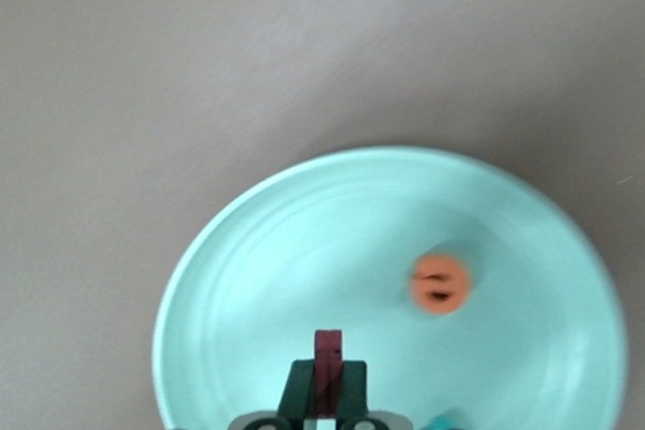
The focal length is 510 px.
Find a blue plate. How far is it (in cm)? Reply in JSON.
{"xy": [316, 250], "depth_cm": 22.2}
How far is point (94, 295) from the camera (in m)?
0.236
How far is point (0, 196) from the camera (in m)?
0.228
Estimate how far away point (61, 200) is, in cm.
22.7
